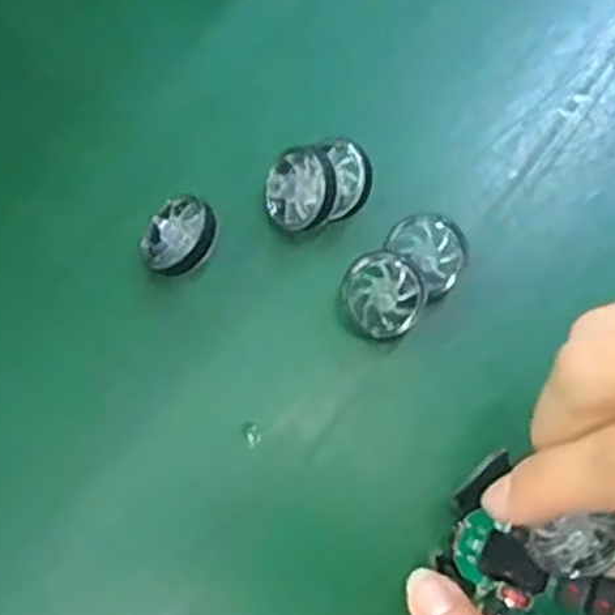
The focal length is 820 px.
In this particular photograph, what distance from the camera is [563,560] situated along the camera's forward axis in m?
0.212

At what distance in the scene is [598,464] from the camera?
0.182 metres

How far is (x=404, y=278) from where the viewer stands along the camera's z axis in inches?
10.21

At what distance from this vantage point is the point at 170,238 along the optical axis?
255 mm

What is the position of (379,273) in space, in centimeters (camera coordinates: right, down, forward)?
(2.2, -1.1, 25.8)

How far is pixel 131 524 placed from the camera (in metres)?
0.531

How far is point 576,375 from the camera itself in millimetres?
184

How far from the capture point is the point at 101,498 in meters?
0.520

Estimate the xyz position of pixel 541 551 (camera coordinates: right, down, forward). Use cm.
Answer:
(6.0, 6.2, 21.3)

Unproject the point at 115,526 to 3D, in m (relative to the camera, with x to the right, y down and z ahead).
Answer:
(-0.124, 0.142, 0.526)

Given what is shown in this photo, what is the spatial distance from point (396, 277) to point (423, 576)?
8.9cm

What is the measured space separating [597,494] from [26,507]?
0.409 m

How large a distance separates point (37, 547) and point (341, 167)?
377 mm

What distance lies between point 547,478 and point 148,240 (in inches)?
5.43

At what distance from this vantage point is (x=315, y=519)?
1.785 ft

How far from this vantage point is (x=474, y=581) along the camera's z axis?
23.8cm
